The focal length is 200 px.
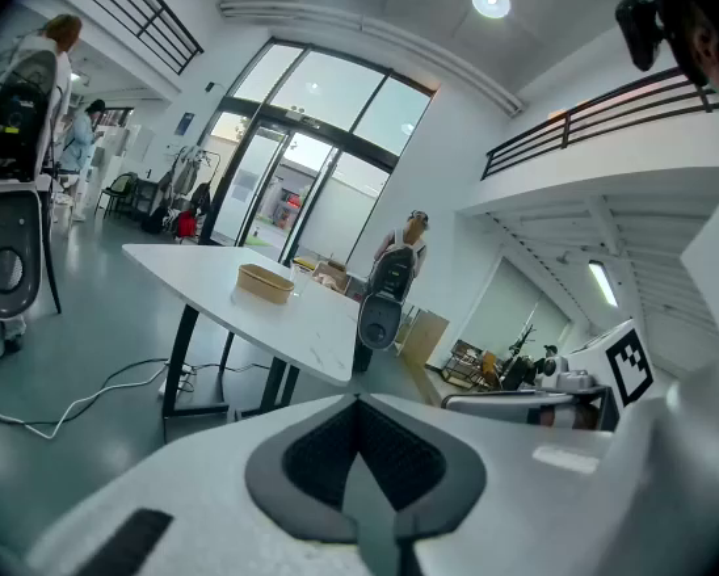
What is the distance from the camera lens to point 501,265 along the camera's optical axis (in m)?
3.28

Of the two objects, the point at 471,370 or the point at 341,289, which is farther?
the point at 471,370

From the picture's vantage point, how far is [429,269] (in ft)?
10.42

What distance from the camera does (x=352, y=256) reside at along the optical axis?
3152 millimetres

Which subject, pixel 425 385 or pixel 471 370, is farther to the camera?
pixel 471 370

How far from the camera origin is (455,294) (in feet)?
10.70

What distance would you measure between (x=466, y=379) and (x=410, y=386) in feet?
6.01

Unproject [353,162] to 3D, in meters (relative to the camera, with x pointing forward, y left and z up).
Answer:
(3.050, 0.084, 2.119)

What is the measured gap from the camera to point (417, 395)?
2153mm

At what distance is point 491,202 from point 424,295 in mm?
1724

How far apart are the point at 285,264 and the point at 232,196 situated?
1.60 m

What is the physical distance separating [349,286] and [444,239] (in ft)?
5.74

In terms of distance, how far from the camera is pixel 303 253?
3203mm

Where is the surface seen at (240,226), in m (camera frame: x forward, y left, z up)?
(3.045, 2.030, 1.092)

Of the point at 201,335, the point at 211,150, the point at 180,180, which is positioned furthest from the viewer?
the point at 211,150

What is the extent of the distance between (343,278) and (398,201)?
62.31 inches

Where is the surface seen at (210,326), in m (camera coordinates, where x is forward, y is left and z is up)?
(1.327, 1.184, -0.290)

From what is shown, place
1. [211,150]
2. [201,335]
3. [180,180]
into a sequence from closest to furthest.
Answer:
1. [201,335]
2. [180,180]
3. [211,150]

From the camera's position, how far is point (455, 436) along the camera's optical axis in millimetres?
58

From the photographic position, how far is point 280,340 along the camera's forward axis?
1.238ft

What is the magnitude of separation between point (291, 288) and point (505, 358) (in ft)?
15.23

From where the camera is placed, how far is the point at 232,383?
3.188 feet
